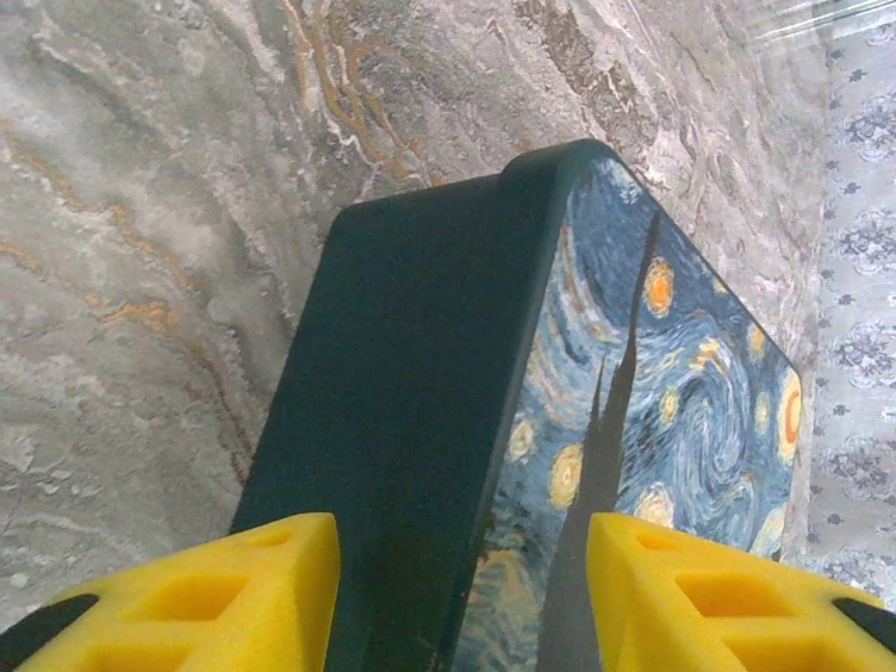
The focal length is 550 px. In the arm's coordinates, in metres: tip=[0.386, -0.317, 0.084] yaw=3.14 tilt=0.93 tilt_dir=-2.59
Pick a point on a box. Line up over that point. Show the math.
Box: pixel (420, 422)
Spot straight below the gripper: (456, 539)
Offset right in the picture ≈ -0.004 m
Offset up in the picture ≈ 0.020 m
Picture right, in the arm's axes = (cos(yaw), sin(yaw)) = (cos(3.14), sin(3.14)) = (-1.000, 0.002)
Picture up, in the arm's axes = (-sin(yaw), cos(yaw)) = (-0.002, -1.000)
Move = offset right × picture right + offset up × picture up = -0.004 × (-1.000, 0.002) + 0.020 × (-0.002, -1.000) = (0.004, -0.020) m
New position = tip + move = (0.386, -0.317) + (0.004, -0.020) = (0.390, -0.337) m
Length of the move = √(0.004² + (-0.020)²) = 0.02040 m
Already lined up (within 0.02 m)? 0.02040 ≥ 0.02, so no
